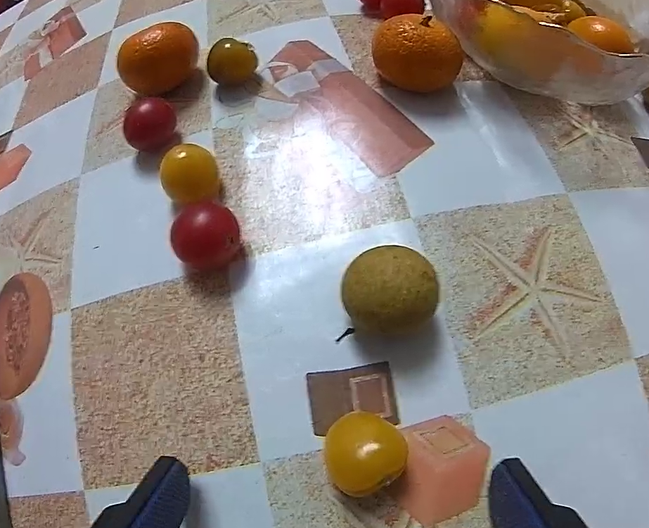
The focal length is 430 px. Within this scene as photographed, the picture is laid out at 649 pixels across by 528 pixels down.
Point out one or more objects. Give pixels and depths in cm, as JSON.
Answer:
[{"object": "table", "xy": [474, 159], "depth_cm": 15.4}]

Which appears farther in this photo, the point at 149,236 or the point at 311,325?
the point at 149,236

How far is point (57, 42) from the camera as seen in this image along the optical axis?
242mm

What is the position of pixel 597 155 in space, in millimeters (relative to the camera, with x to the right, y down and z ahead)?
(113, -51, 154)

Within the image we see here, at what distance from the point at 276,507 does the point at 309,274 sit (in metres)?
0.072

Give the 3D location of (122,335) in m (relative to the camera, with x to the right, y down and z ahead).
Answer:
(-0.069, 0.022, 0.136)

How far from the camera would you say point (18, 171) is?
0.601 ft

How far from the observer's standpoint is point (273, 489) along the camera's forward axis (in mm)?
111

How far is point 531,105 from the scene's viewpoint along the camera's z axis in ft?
0.548

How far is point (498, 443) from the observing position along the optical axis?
0.110 m

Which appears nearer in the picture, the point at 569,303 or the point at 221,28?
the point at 569,303

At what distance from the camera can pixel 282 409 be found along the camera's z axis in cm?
12.1

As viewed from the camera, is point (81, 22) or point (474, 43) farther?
point (81, 22)

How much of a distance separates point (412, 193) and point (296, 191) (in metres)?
0.041

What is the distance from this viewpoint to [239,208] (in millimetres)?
153

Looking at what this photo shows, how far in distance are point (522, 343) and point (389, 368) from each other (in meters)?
0.043

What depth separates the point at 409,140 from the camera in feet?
0.525

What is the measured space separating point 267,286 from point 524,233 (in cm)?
8.9
